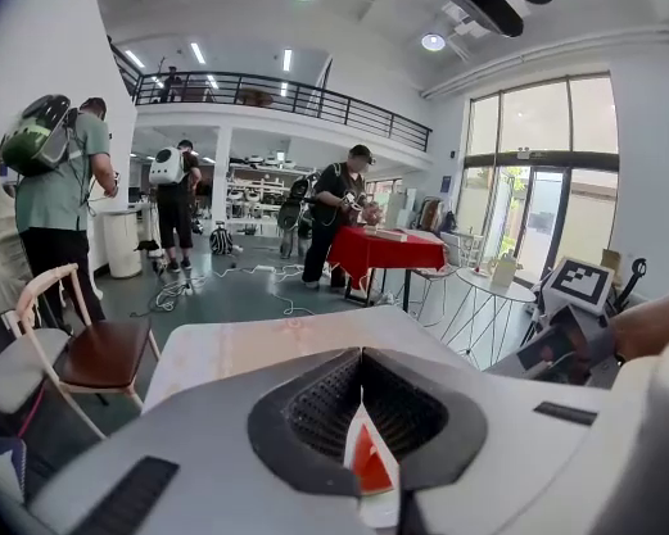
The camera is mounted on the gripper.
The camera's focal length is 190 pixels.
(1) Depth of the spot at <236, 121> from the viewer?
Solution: Around 3.010 m.
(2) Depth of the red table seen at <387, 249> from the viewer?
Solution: Around 1.289 m.
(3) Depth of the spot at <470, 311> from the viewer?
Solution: Around 1.833 m.
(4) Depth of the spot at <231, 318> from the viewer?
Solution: Around 1.425 m.
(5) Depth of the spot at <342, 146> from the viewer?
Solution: Around 3.787 m.
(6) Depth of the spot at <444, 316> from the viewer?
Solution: Around 1.731 m.
